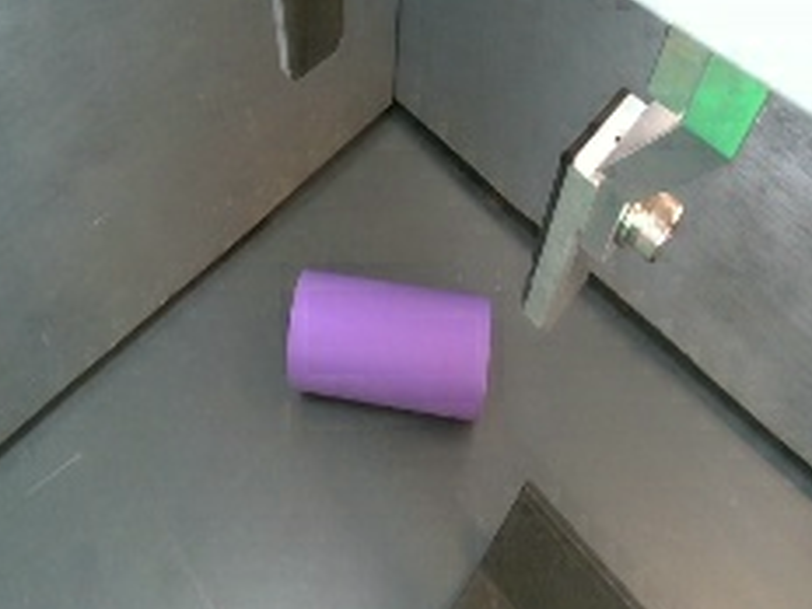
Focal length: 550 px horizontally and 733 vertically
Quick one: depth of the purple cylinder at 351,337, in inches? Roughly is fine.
11
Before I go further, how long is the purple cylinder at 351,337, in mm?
100
